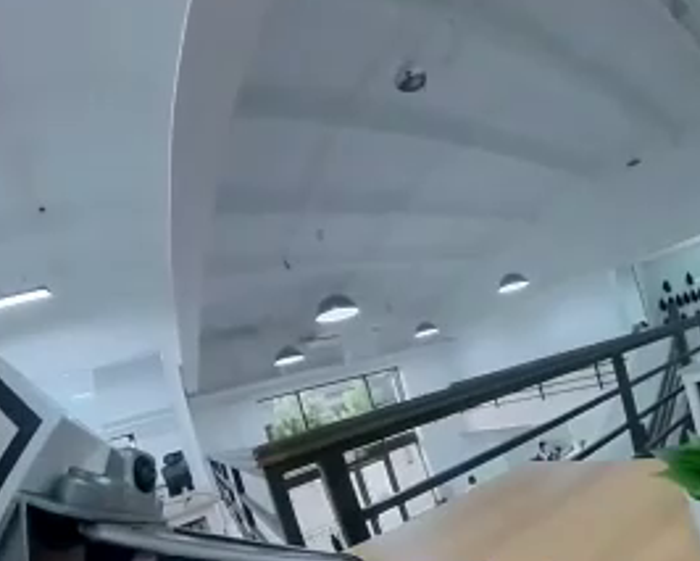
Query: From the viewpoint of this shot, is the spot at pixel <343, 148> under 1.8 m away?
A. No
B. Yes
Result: A
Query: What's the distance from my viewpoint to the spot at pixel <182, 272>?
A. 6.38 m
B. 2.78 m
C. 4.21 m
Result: B
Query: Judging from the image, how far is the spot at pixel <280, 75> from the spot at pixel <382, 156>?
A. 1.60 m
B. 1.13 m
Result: A
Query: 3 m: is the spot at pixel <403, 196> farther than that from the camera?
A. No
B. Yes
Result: B
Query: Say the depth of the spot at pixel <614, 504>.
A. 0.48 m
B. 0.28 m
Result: A
